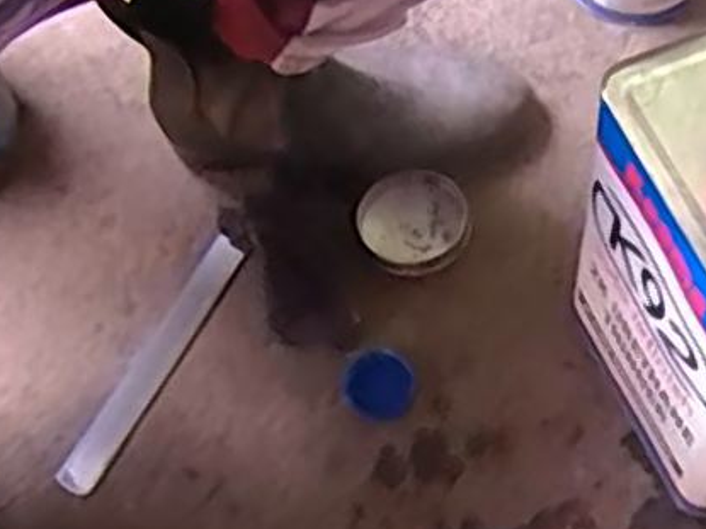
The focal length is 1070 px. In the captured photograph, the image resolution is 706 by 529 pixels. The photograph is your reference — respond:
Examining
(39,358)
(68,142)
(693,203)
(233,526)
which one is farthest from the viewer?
(68,142)

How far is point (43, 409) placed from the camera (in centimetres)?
72.2

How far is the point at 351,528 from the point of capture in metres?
0.663

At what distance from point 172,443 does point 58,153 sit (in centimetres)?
25.9

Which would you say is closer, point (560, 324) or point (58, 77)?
point (560, 324)

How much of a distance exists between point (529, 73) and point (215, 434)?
354mm

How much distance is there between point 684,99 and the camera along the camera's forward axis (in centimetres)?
48.5

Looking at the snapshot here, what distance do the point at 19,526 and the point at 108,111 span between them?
32.4cm

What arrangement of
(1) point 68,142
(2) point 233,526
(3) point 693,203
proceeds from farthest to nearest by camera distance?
(1) point 68,142 > (2) point 233,526 > (3) point 693,203

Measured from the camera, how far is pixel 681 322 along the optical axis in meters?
0.496

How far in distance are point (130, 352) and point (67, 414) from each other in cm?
5.7

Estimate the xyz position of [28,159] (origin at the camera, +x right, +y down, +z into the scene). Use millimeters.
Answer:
(-244, -80, 835)

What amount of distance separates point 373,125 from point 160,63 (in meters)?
0.148

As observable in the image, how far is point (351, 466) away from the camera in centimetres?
68.0

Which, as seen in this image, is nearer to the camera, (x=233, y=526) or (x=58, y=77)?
(x=233, y=526)

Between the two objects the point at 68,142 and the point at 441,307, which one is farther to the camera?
the point at 68,142

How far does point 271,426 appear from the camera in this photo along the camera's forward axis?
0.698 meters

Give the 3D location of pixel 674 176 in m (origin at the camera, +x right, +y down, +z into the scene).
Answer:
(0.144, -0.040, 0.468)

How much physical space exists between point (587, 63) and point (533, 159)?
0.094 metres

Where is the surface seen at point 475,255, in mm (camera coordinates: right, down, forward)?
(85, -6, 731)

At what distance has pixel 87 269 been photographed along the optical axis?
2.568ft

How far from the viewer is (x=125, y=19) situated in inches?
26.90

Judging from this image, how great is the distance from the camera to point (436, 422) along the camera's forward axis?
0.686 meters
